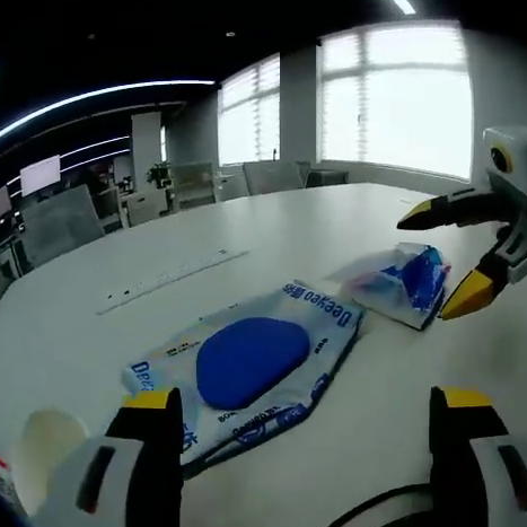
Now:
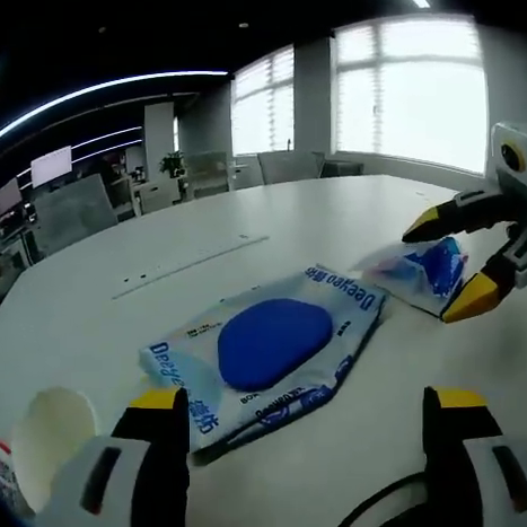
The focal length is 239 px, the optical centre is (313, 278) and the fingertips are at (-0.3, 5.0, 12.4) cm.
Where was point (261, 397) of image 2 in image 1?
[238, 416]
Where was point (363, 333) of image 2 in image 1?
[340, 350]
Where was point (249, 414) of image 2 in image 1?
[227, 432]
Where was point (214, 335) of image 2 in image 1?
[193, 354]
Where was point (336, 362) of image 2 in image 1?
[312, 381]
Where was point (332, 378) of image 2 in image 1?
[308, 397]
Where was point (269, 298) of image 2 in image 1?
[246, 317]
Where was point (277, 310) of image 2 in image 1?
[254, 329]
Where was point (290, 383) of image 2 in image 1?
[267, 402]
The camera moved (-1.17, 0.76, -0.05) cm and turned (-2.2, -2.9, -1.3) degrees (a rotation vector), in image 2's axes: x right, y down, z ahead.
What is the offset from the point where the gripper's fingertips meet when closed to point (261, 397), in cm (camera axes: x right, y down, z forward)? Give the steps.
Match in image 1: (238, 416)
Lens distortion: too large to triangulate
Depth ≈ 14.7 cm
Right of the camera ≈ -3.6 cm
Down from the camera ≈ 8.2 cm
From the fingertips = (right, down, depth) − fingertips = (-3.6, 8.2, 14.7) − (-0.3, 5.0, 12.4) = (-3.3, 3.2, 2.3) cm
Would closing now pinch that exact spot? no
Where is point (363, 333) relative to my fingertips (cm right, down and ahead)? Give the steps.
Match in image 1: (340, 350)
Lens distortion: small
Corrected for the turn = (340, 350) rotated by (2.2, 2.9, 1.3) degrees = (350, 341)
Shift in x = 350 − 363 = -13 px
Pixels from centre = 350 − 313 = 37 px
Depth = (focal length × move right − pixels from centre × move ahead) ÷ shift = (239 × (-1.17) − 37 × (-0.05)) ÷ (-13) = (-279.63 − (-1.85)) ÷ (-13) = -277.78 ÷ (-13) = 21.4 cm
Right of the camera ≈ 4.7 cm
Down from the camera ≈ 5.1 cm
From the fingertips = (right, down, depth) − fingertips = (4.7, 5.1, 21.4) − (-0.3, 5.0, 12.4) = (5.0, 0.1, 9.0) cm
Would closing now pinch that exact spot? no
